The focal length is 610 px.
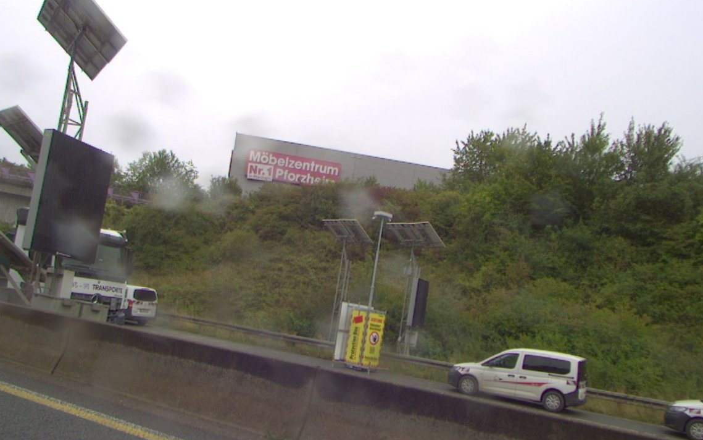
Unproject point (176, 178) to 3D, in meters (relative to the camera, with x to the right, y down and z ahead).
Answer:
(-20.21, -4.55, 70.19)

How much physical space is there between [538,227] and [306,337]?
17.1 metres

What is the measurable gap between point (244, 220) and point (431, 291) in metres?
20.4

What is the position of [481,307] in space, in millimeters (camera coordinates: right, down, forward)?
(6605, 4317, 31217)

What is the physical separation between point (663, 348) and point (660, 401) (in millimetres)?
5052

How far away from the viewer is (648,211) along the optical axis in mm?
33552

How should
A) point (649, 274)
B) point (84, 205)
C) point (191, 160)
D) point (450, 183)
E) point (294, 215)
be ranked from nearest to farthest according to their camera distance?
point (84, 205)
point (649, 274)
point (294, 215)
point (450, 183)
point (191, 160)

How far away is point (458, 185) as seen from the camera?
50718 mm

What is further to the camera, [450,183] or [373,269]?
[450,183]

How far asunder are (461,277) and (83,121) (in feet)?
84.6

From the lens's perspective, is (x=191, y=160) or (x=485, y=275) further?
(x=191, y=160)

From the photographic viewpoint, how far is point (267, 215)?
45201 mm

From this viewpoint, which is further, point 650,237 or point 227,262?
point 227,262

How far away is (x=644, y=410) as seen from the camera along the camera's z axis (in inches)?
813

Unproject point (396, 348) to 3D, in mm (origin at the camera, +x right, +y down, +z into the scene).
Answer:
(2088, 5753, 28086)

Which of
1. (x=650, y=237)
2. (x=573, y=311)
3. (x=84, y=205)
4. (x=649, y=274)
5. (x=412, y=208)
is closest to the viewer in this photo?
(x=84, y=205)

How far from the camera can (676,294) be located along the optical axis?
29.1 meters

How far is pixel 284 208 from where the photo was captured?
45049 mm

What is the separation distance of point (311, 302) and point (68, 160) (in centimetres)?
2093

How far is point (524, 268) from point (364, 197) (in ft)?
51.8

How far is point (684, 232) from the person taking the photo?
31691 millimetres

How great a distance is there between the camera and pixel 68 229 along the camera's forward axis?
1073cm

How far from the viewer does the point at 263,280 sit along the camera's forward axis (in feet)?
126
